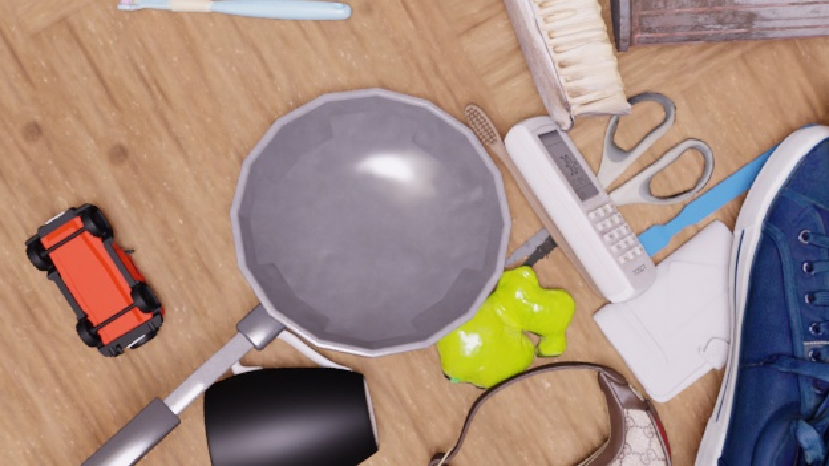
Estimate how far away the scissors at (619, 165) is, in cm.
84.0
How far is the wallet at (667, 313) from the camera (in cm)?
83.6
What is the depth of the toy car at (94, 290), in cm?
80.7
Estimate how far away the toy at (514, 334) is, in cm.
82.9
